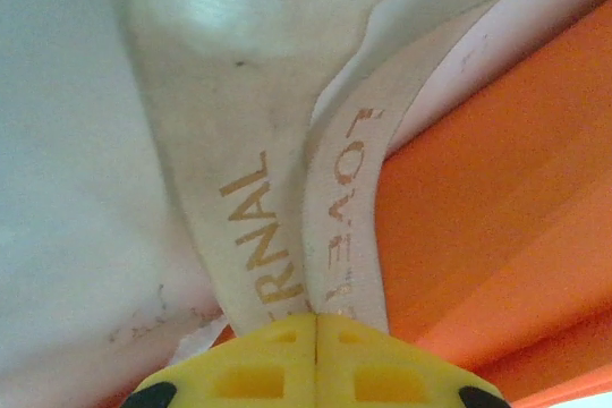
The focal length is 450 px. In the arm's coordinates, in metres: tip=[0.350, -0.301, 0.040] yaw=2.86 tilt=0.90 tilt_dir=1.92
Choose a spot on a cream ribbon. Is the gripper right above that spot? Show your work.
Cream ribbon: at (342, 213)
Where the gripper would land: (249, 242)
Offset right in the picture ≈ 0.018 m
Offset up in the picture ≈ 0.017 m
Picture right, in the arm's axes = (cos(yaw), sin(yaw)) = (cos(2.86), sin(2.86)) = (-0.961, 0.278)
Picture up, in the arm's axes = (-sin(yaw), cos(yaw)) = (-0.278, -0.961)
Move = offset right · picture right + offset up · picture up = 0.018 · (-0.961, 0.278) + 0.017 · (-0.278, -0.961) = (-0.022, -0.011) m
Target = tip + move = (0.350, -0.301) + (-0.022, -0.011) = (0.328, -0.312) m
Distance to move = √((-0.022)² + (-0.011)²) = 0.025 m
Lined up (within 0.02 m)? 0.025 ≥ 0.02, so no
